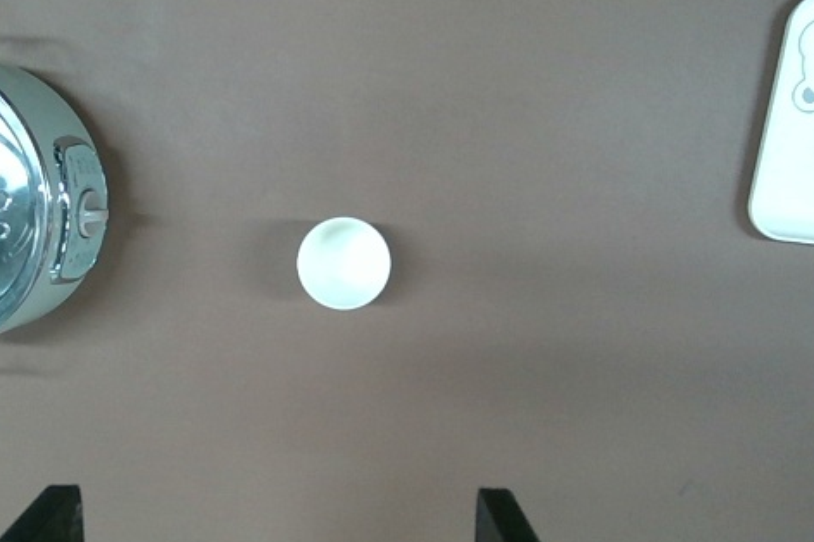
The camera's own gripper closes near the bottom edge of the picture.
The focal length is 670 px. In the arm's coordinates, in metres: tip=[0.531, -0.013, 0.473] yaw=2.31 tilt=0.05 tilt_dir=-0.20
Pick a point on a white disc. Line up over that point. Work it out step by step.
White disc: at (344, 264)
Where the gripper would land: (329, 285)
Error right in the picture: about 0.013 m
Error up in the picture: about 0.017 m
Picture right, in the arm's axes = (cos(yaw), sin(yaw)) = (cos(2.31), sin(2.31)) = (-0.674, 0.739)
Picture up, in the arm's axes = (-sin(yaw), cos(yaw)) = (-0.739, -0.674)
Move = error right * picture right + error up * picture up = 0.013 * (-0.674, 0.739) + 0.017 * (-0.739, -0.674) = (-0.021, -0.002) m
New position = tip + move = (0.531, -0.013) + (-0.021, -0.002) = (0.510, -0.015) m
Length of the move = sqrt((-0.021)^2 + (-0.002)^2) = 0.021 m
Already lined up (within 0.02 m)? 0.021 >= 0.02, so no
